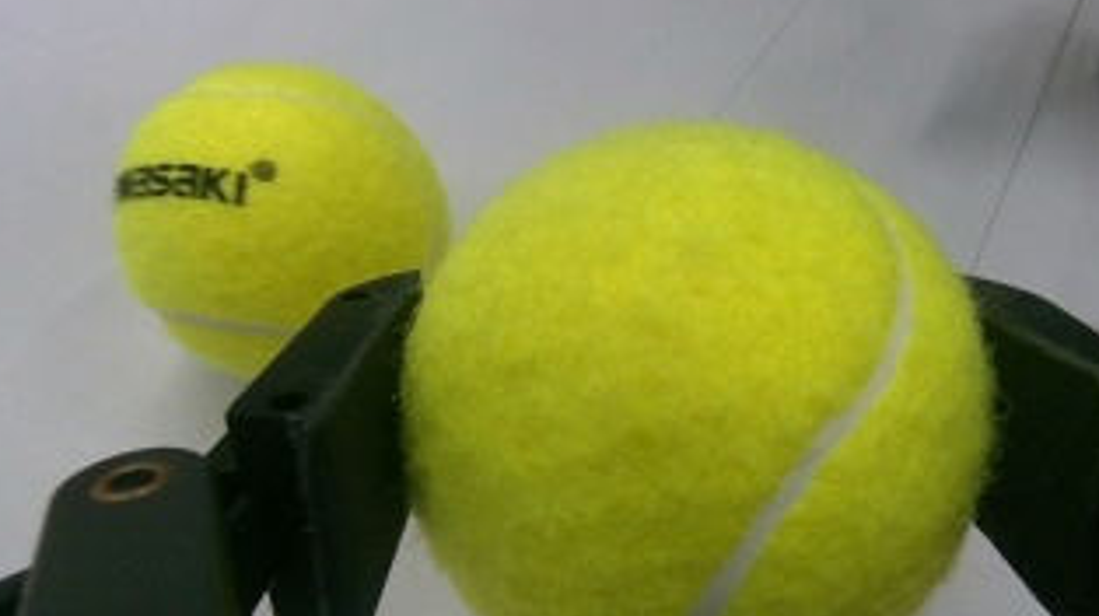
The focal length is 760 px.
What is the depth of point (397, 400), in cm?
9.4
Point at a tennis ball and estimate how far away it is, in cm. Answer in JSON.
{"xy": [698, 372], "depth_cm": 7.0}
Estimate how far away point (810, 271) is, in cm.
7.4
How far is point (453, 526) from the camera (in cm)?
8.4
